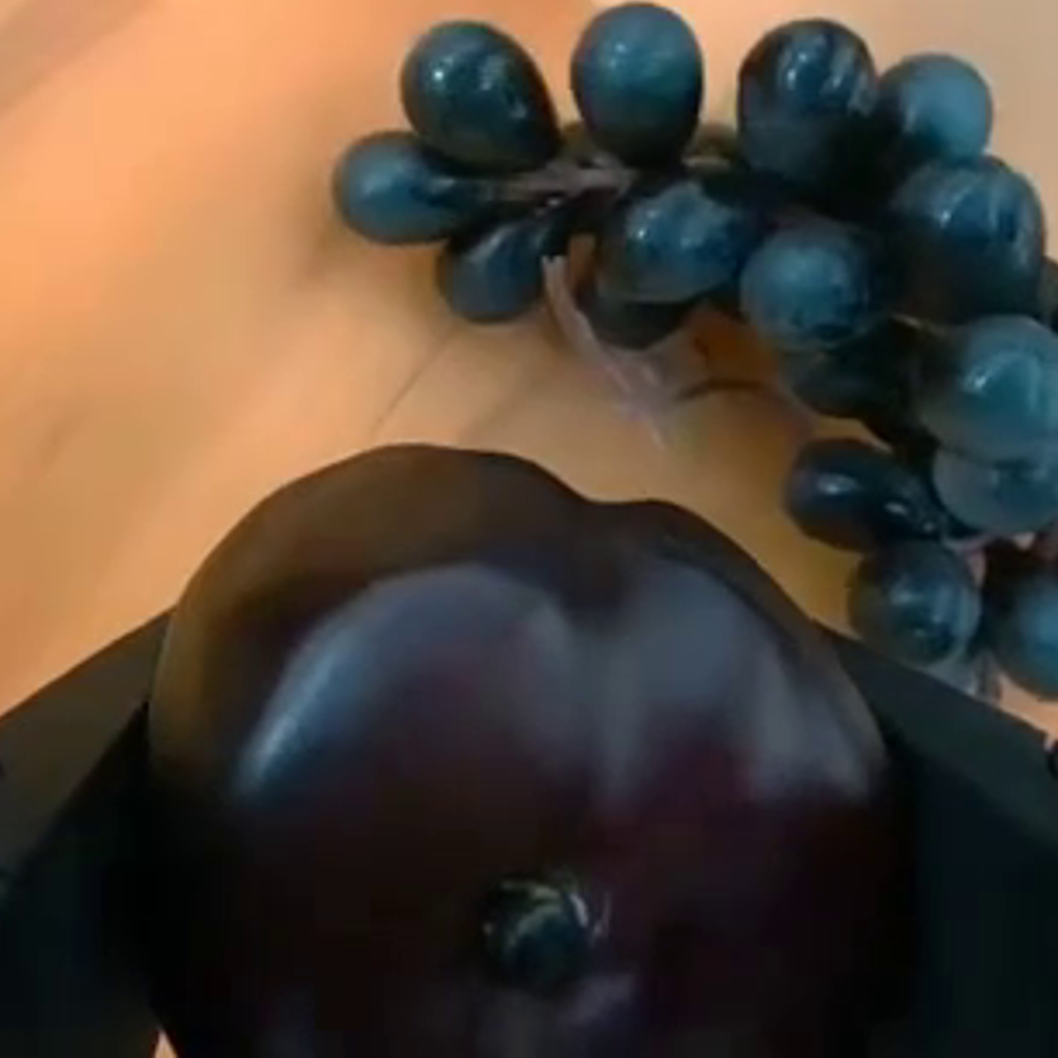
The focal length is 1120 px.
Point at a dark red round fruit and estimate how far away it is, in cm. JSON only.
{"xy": [527, 828], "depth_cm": 6.8}
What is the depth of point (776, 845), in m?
0.069
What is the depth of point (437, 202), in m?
0.159
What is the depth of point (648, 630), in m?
0.071
